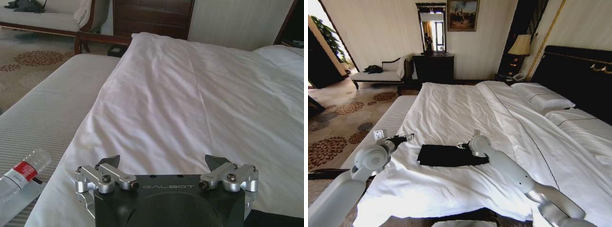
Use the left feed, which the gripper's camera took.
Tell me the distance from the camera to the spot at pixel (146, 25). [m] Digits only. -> 2.82
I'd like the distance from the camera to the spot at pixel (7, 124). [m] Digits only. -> 0.76
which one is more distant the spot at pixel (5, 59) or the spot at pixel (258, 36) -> spot at pixel (258, 36)
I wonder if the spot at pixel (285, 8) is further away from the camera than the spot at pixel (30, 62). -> Yes
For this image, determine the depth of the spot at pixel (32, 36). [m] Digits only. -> 3.09
